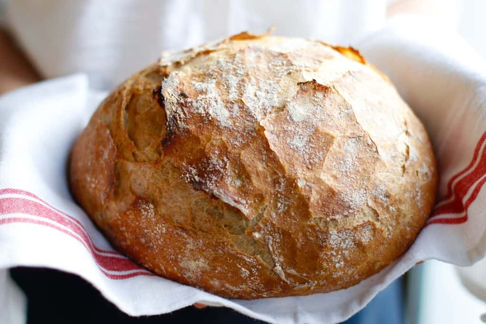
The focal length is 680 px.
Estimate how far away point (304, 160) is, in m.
0.433
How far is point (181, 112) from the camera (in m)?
0.444
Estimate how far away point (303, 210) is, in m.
0.429
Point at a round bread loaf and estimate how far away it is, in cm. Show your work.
Pixel: (257, 169)
Opposite edges: (73, 163), (434, 172)
Span in the image = sqrt((434 - 73)**2 + (172 - 163)**2) = 361 px
Physical span ~ 23.5 cm
Distance from the camera = focal length * physical span / span in the image = 680 * 23.5 / 361 = 44.3 cm
